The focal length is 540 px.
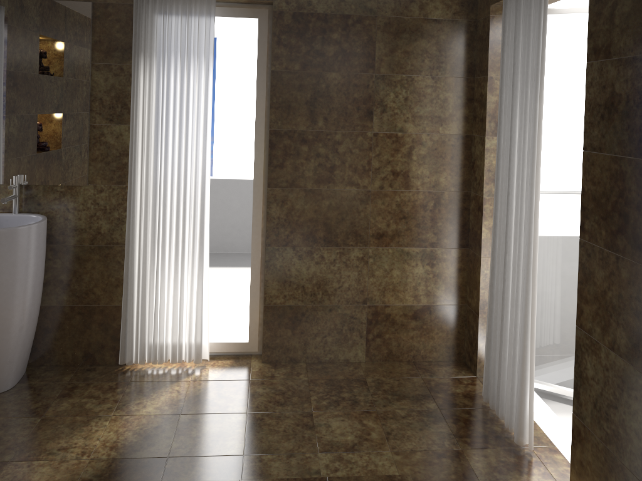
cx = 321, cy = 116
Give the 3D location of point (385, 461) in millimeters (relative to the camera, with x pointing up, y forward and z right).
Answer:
(-1540, 2410, 289)

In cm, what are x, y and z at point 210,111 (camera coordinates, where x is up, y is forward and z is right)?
(3, 323, -66)

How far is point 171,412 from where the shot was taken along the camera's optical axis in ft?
8.99

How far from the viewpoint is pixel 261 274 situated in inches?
134

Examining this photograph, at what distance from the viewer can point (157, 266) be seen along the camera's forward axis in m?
3.18

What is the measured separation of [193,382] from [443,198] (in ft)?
5.94

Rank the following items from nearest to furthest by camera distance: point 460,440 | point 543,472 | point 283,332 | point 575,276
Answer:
point 543,472 < point 460,440 < point 575,276 < point 283,332

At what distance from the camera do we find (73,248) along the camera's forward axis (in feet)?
10.4

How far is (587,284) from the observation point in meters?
2.14

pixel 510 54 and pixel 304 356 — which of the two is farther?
pixel 304 356

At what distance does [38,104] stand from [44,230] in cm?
73

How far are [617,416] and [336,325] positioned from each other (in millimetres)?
1716

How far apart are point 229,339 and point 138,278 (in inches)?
34.6

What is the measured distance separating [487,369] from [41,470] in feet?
7.09

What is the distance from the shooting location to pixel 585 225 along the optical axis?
7.08 feet

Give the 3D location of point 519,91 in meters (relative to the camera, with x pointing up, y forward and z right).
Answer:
(0.12, 2.72, 1.00)

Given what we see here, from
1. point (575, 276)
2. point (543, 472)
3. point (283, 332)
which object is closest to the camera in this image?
point (543, 472)

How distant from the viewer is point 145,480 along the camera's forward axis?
224 cm

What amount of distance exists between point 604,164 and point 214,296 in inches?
134

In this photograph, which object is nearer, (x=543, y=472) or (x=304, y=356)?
(x=543, y=472)

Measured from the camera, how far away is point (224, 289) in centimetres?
468

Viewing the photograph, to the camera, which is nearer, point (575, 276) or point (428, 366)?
point (575, 276)

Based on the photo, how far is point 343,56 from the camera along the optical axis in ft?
10.8
